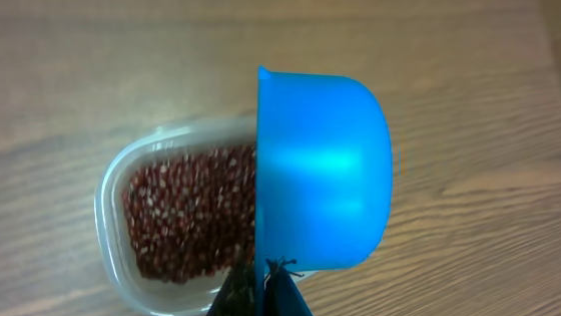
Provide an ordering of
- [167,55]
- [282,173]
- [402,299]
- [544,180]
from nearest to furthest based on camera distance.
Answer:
[282,173]
[167,55]
[402,299]
[544,180]

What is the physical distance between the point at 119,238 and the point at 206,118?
131 millimetres

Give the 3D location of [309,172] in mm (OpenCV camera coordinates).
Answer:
(8, 4, 94)

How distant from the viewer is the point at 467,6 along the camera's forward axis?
0.422 metres

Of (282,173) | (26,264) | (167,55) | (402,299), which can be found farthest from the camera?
(402,299)

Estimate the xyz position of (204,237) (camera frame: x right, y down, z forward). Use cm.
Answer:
(-5.7, 5.9, 24.1)

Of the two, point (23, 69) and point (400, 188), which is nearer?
point (23, 69)

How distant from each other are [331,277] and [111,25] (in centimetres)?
29.7

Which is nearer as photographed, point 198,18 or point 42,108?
point 42,108

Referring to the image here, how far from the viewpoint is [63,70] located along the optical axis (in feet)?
0.827

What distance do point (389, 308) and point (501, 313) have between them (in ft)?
0.499

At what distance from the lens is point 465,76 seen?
0.402 meters

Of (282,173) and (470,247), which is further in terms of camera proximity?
(470,247)

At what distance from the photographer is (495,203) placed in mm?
391

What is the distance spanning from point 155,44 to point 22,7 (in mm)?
102

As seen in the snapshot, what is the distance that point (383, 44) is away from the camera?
1.202 feet

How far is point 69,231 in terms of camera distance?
23.8 cm

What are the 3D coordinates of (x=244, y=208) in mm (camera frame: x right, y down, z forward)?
(-28, 39, 255)

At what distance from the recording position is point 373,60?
359mm

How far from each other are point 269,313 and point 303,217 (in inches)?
1.21

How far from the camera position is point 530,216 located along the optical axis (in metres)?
0.408

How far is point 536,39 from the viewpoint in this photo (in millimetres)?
459

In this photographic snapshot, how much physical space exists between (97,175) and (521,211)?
1.532 feet
